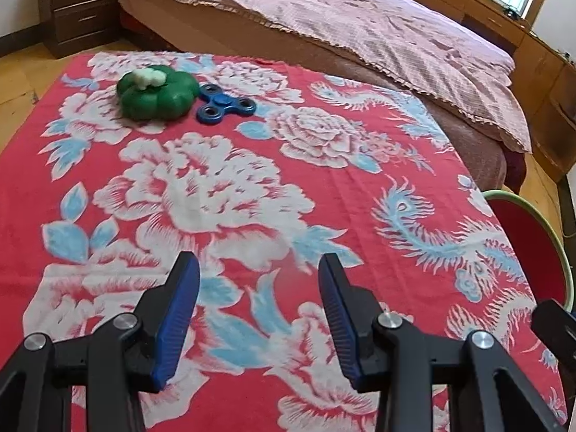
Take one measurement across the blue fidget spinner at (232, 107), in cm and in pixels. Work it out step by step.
Real span ≈ 5.9 cm
Edges: (203, 103), (255, 111)
Span in the image = √((255 − 203)² + (111 − 103)²) = 53 px
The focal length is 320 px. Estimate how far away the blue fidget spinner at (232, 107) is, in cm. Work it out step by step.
Distance = focal length × real span / span in the image = 320 × 5.9 / 53 = 35.6 cm
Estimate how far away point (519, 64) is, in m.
2.050
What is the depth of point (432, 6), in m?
2.435
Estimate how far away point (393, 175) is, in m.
0.343
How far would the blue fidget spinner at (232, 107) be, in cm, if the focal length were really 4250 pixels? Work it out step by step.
Distance = focal length × real span / span in the image = 4250 × 5.9 / 53 = 473.1 cm
